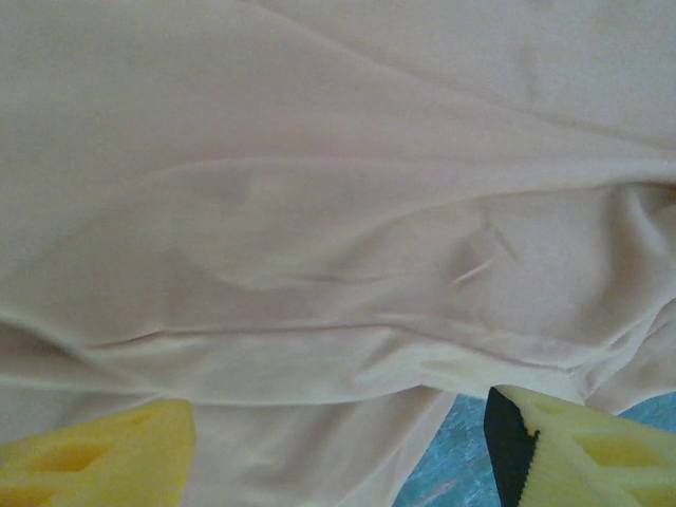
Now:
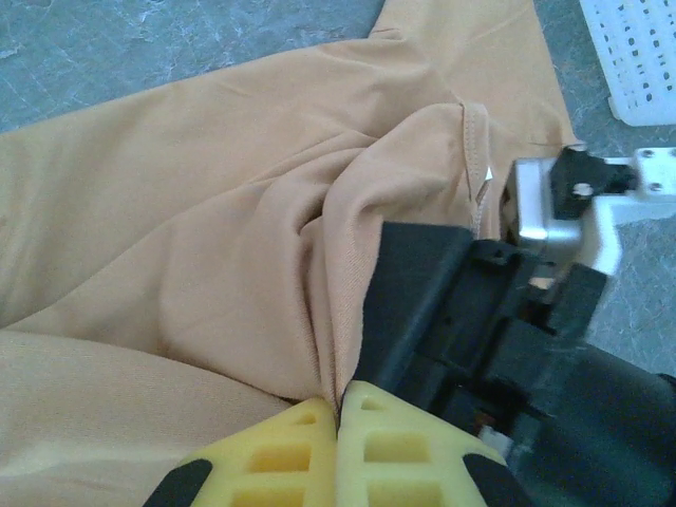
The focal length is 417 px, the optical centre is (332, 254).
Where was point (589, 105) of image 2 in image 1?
out of view
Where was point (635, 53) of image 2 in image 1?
out of view
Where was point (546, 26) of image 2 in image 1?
out of view
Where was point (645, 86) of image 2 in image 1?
out of view
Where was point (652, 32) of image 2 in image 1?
out of view
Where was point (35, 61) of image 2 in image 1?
out of view
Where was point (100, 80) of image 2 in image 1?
out of view
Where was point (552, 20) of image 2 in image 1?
out of view
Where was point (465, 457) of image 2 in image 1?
on the gripper
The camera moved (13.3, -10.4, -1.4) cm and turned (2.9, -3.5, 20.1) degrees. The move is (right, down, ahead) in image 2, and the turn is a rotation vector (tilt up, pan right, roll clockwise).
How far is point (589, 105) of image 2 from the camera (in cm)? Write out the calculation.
Same point in image 1: out of view, so can't triangulate
Estimated depth ≈ 32.0 cm
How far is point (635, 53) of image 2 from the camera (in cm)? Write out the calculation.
Same point in image 1: out of view, so can't triangulate
Estimated depth ≈ 28.8 cm
